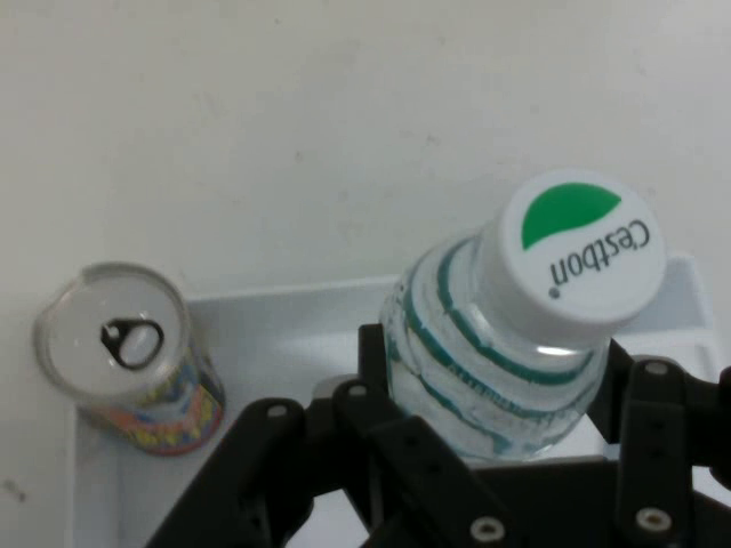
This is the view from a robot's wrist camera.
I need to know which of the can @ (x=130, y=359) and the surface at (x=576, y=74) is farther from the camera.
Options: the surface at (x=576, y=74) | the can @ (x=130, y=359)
the surface at (x=576, y=74)
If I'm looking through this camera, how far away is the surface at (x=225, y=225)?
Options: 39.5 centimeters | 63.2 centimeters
39.5 centimeters
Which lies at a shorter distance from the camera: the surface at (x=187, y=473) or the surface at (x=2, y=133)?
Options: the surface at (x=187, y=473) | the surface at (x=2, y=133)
the surface at (x=187, y=473)
